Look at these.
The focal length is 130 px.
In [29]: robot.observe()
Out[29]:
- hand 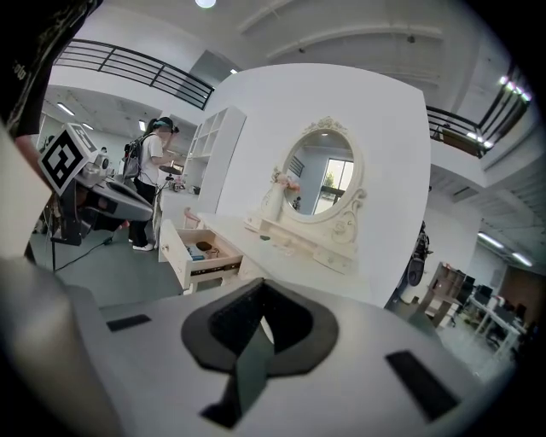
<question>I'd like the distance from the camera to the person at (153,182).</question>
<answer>108.0 cm</answer>
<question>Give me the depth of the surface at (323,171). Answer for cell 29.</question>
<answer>73.6 cm</answer>
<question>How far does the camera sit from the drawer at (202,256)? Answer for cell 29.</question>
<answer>55.9 cm</answer>
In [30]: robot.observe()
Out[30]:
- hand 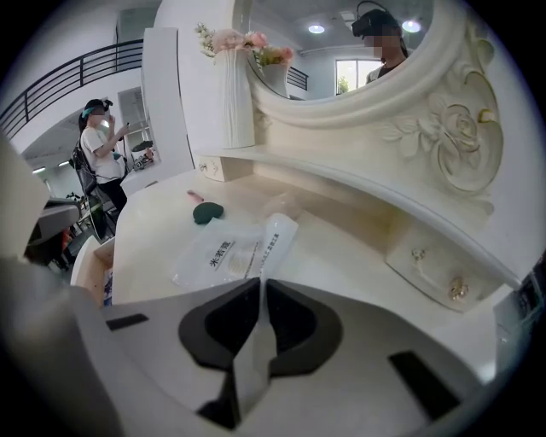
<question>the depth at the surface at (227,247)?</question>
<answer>16.4 cm</answer>
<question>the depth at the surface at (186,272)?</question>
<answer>13.5 cm</answer>
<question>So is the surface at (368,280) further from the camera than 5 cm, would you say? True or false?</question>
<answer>True</answer>
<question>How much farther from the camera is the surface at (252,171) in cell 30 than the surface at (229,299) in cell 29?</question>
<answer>31.4 cm</answer>
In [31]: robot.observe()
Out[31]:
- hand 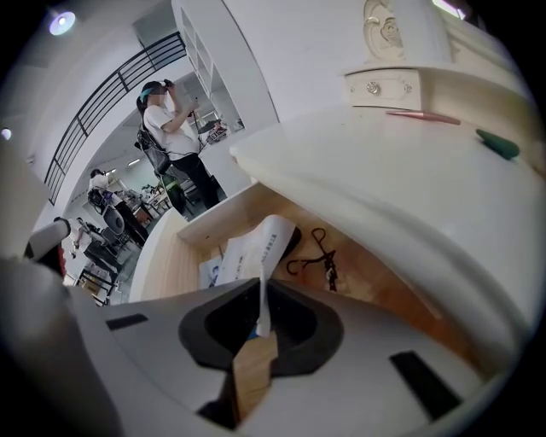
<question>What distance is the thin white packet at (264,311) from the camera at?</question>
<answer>9.9 cm</answer>
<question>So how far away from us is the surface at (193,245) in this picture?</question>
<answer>23.6 cm</answer>
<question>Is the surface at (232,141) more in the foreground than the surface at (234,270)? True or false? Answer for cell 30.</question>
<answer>False</answer>
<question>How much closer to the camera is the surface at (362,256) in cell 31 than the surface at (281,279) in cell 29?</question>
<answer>23.6 cm</answer>
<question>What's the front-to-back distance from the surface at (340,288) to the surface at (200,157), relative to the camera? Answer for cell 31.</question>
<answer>61.6 cm</answer>
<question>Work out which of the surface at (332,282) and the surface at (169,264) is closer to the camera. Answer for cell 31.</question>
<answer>The surface at (332,282)</answer>
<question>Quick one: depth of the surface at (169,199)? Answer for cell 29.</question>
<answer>106.3 cm</answer>
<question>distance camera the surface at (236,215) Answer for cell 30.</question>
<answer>21.8 cm</answer>
